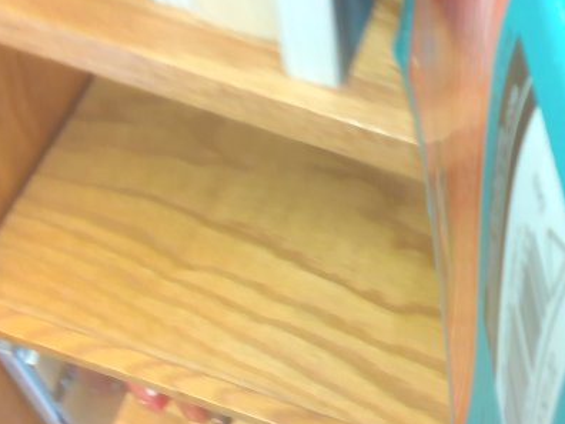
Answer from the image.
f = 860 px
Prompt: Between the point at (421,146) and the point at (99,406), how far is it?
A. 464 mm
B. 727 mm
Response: B

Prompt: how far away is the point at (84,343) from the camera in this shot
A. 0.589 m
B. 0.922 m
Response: A

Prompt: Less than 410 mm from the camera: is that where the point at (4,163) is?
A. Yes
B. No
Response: B

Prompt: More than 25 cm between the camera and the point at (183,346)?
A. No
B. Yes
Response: B

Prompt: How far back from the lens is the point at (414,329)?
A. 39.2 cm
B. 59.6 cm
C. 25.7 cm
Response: B

